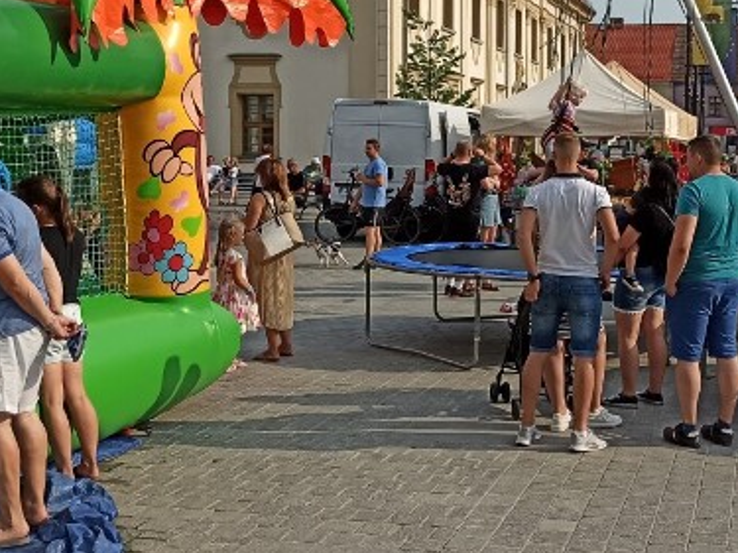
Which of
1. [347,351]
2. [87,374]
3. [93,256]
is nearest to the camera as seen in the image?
[87,374]

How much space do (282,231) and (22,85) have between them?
3227 mm

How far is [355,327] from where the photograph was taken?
36.0 ft

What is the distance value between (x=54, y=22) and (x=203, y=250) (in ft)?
5.95

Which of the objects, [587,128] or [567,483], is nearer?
[567,483]

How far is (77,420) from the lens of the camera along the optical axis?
588cm

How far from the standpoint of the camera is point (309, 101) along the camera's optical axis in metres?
31.4

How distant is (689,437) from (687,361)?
16.1 inches

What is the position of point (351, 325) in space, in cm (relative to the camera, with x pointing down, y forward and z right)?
(43, 1109, -14)

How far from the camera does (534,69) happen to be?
45965mm

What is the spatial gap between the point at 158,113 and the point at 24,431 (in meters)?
2.50

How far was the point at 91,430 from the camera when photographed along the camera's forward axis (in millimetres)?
5938

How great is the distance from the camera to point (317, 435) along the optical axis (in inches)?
274

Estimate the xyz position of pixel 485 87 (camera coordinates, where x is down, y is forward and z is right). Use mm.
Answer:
(-5988, 39062, 3667)

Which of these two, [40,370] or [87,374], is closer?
[40,370]

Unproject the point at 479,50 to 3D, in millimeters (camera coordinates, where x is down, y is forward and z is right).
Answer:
(-7066, 38444, 3425)

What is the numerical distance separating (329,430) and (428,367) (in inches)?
80.7

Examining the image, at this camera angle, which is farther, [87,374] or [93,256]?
[93,256]

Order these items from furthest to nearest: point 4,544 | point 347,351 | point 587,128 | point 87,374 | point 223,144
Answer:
point 223,144 → point 587,128 → point 347,351 → point 87,374 → point 4,544

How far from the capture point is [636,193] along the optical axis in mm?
7634

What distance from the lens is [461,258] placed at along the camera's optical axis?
9.94 m

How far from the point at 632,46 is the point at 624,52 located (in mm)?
845

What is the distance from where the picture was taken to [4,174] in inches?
280
